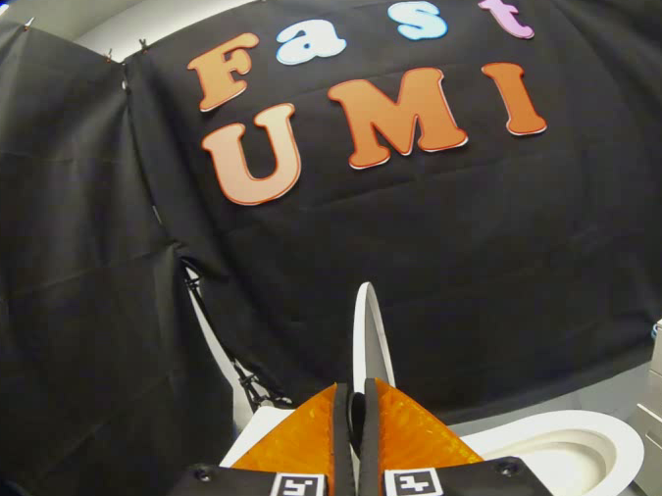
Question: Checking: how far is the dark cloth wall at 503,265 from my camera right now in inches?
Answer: 38.0 inches

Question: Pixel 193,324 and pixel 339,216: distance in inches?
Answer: 28.0 inches

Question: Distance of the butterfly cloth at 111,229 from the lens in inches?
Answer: This photo doesn't show any butterfly cloth.

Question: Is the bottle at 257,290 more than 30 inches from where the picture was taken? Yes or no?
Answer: I can't tell, because I don't see any bottle.

